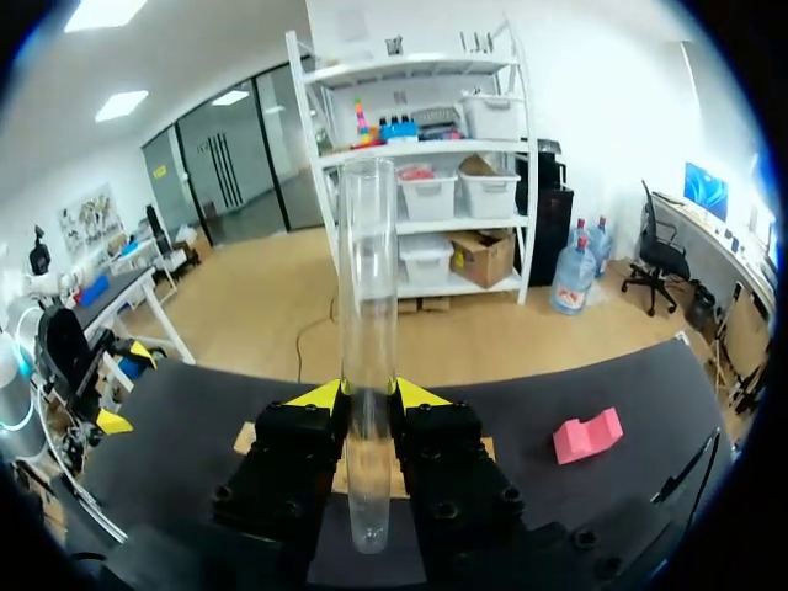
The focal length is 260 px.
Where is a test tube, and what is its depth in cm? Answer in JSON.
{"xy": [367, 197], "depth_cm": 8.8}
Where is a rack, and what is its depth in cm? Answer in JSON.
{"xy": [376, 74], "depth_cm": 111.8}
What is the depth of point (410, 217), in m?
1.32
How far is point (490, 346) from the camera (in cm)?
128.8
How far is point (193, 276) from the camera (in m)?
2.85
